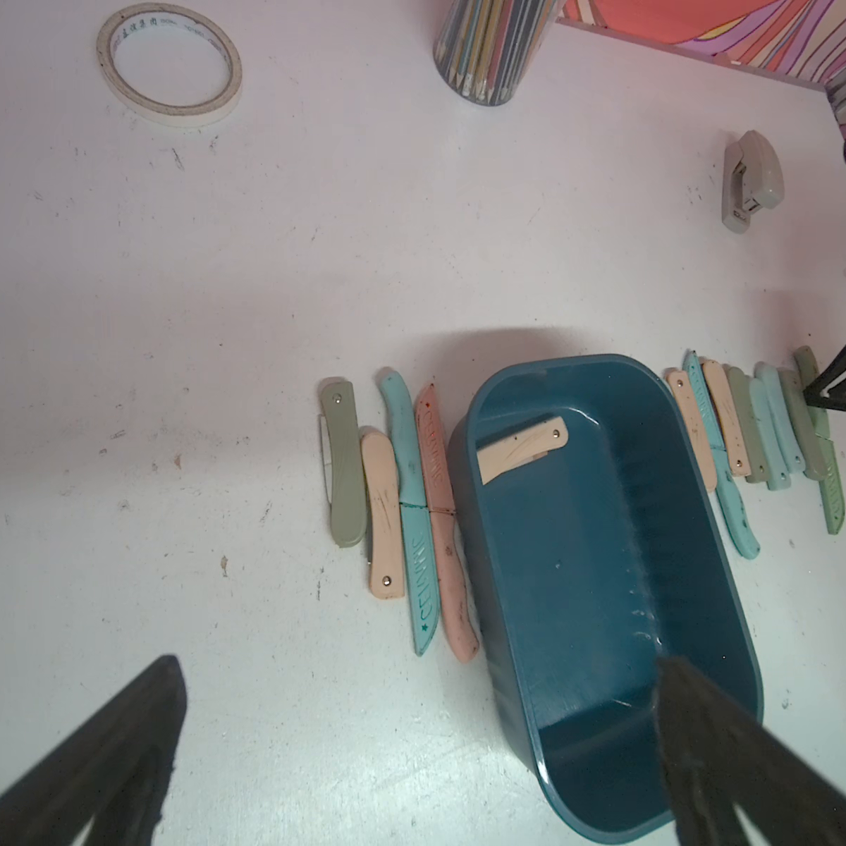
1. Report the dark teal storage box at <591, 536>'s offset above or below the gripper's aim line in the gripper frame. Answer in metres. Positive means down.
0.140
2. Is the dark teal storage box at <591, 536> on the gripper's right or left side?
right
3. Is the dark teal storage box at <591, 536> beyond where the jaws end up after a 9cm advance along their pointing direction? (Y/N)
Y
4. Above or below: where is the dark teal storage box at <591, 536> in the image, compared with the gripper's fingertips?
above
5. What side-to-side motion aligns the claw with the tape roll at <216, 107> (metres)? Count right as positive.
-0.137
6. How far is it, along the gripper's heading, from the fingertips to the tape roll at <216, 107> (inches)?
12.9
